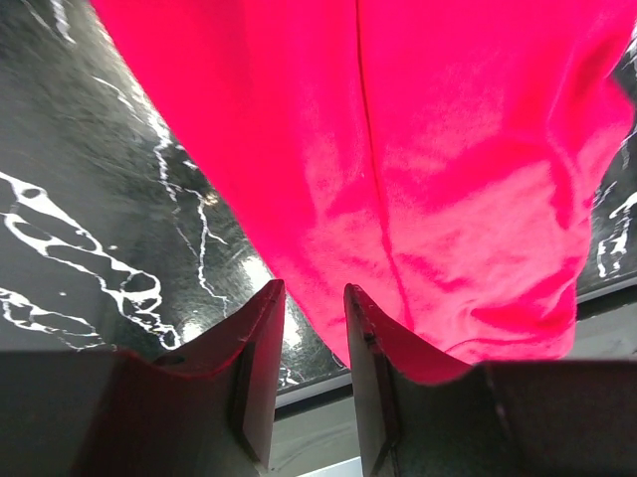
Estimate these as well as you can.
In camera coordinates, the shirt at (x=399, y=168) has a depth of 16.7 cm.
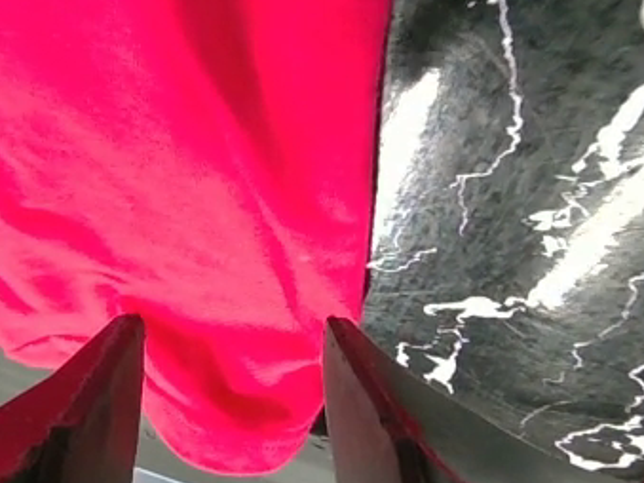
In camera coordinates, the red shirt at (x=42, y=18) has a depth of 14.2 cm.
